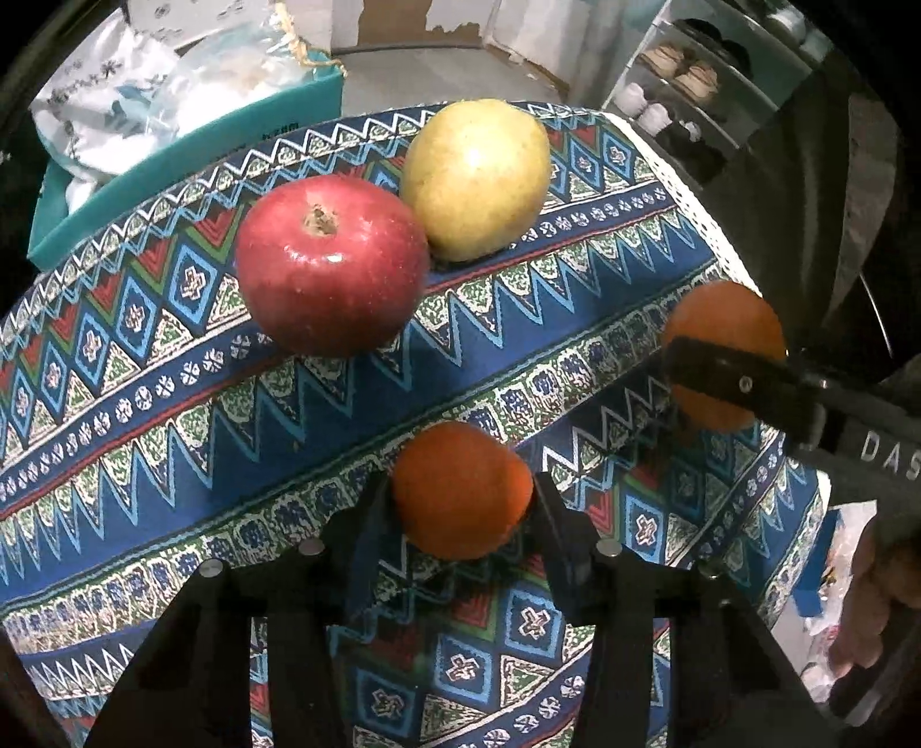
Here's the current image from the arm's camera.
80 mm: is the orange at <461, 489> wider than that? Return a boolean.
False
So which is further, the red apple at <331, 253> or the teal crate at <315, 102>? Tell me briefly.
I'd go with the teal crate.
